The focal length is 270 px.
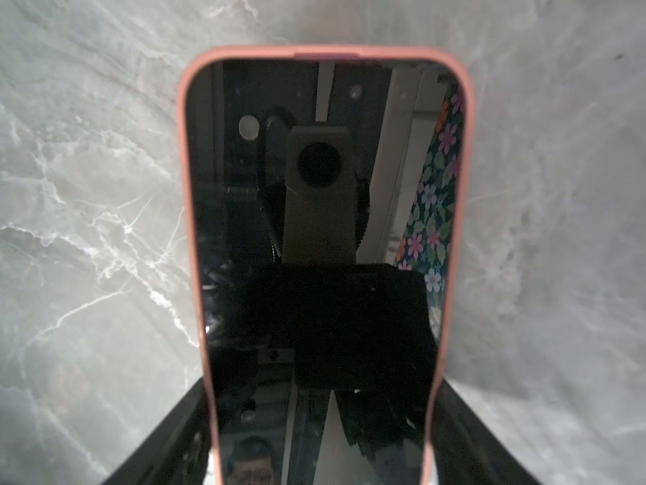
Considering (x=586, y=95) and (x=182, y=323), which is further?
(x=182, y=323)

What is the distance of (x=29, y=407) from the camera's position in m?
0.134

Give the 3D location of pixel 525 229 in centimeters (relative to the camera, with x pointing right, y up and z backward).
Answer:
(7.2, 0.4, -9.8)

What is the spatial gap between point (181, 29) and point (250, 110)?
0.232 feet

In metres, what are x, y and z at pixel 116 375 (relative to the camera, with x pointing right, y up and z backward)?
(-0.096, -0.058, -0.126)

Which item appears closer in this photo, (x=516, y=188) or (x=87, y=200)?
(x=516, y=188)

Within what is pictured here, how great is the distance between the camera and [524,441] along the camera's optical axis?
10.4 cm

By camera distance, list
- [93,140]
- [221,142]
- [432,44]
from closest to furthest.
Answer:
[221,142], [432,44], [93,140]

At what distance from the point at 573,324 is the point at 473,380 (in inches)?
1.53

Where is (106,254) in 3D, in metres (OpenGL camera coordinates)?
(-0.100, -0.005, -0.122)

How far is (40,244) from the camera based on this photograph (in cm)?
12.7

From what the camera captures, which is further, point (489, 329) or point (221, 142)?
point (489, 329)

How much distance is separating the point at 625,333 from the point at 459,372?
0.056m

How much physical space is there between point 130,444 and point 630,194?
0.222 meters

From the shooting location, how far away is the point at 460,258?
10.2 centimetres

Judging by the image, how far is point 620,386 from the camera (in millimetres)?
98

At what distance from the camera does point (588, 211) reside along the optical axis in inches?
3.75

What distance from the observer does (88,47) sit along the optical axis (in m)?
0.117

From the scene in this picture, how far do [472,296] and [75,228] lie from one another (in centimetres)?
17.4

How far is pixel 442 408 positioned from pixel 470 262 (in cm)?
4.7

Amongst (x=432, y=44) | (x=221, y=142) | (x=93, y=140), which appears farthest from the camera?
(x=93, y=140)

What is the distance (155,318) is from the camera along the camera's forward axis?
121 millimetres

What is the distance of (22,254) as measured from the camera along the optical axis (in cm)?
12.9
